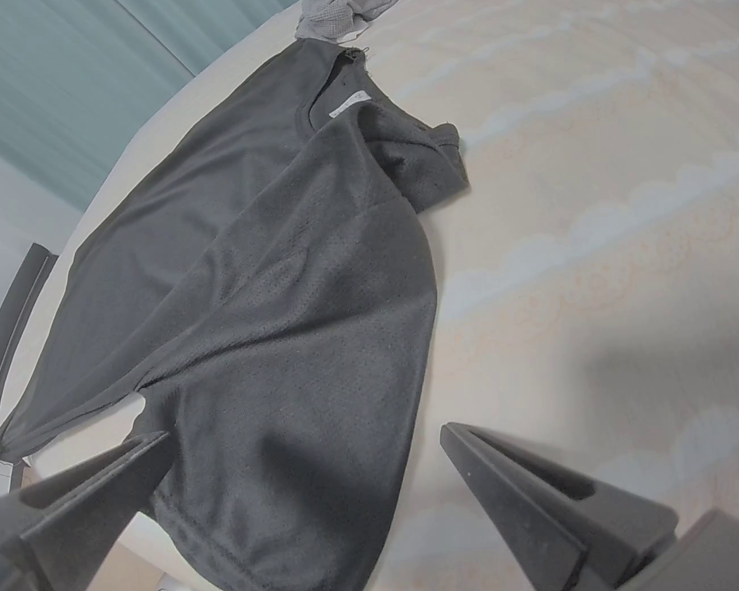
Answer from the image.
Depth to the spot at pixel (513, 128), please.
I'd estimate 13.2 centimeters.
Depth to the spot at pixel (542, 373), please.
I'd estimate 8.6 centimeters.
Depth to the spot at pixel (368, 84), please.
I'd estimate 19.8 centimeters.
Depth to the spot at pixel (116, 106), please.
I'd estimate 111.0 centimeters.
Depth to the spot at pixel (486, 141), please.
I'd estimate 13.5 centimeters.
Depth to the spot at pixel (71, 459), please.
I'd estimate 15.0 centimeters.
